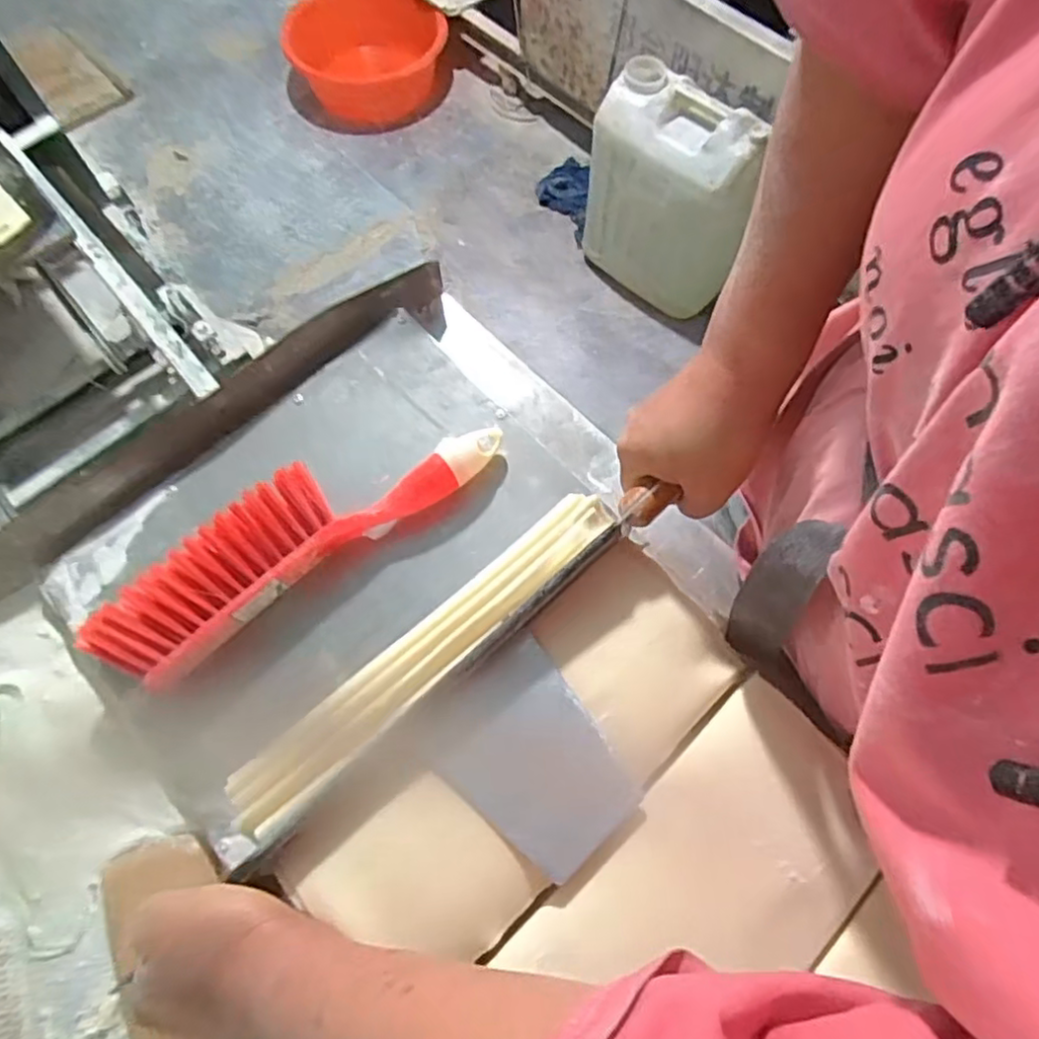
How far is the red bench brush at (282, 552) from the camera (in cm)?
47.4
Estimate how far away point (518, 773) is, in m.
0.340
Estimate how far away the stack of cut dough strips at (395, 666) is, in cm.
37.1
